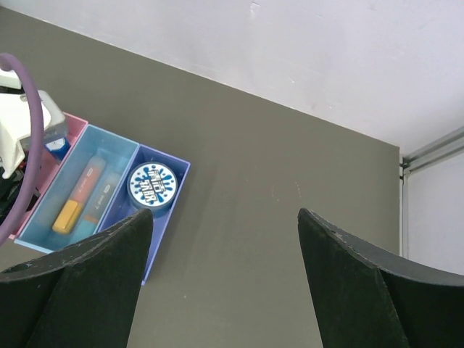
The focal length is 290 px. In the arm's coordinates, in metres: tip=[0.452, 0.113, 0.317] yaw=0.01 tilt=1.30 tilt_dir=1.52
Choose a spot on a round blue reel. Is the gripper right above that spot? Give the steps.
Round blue reel: pixel (151, 184)
Spot straight below the gripper: (182, 270)
Error right in the image: about -0.053 m
Error up in the image: about 0.099 m
Image right, in the arm's axes = (cos(yaw), sin(yaw)) = (cos(0.01), sin(0.01)) = (1.000, 0.010)
Image up, in the arm's axes = (-sin(yaw), cos(yaw)) = (-0.010, 1.000)
Move = error right * image right + error up * image up = -0.053 * (1.000, 0.010) + 0.099 * (-0.010, 1.000) = (-0.054, 0.098) m
Goal = tip + move = (0.452, 0.113) + (-0.054, 0.098) = (0.398, 0.211) m
Distance to move = sqrt((-0.054)^2 + 0.098^2) = 0.112 m
Lined up (within 0.02 m)? 0.112 >= 0.02, so no
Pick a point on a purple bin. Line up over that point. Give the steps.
Purple bin: pixel (181, 170)
Spot straight below the gripper: (182, 270)
Error right in the image: about -0.016 m
Error up in the image: about 0.132 m
Image right, in the arm's axes = (cos(yaw), sin(yaw)) = (cos(0.01), sin(0.01)) = (1.000, 0.010)
Image up, in the arm's axes = (-sin(yaw), cos(yaw)) = (-0.010, 1.000)
Move = error right * image right + error up * image up = -0.016 * (1.000, 0.010) + 0.132 * (-0.010, 1.000) = (-0.017, 0.132) m
Goal = tip + move = (0.452, 0.113) + (-0.017, 0.132) = (0.435, 0.245) m
Distance to move = sqrt((-0.017)^2 + 0.132^2) = 0.133 m
Already lined up (within 0.02 m)? 0.133 >= 0.02, so no
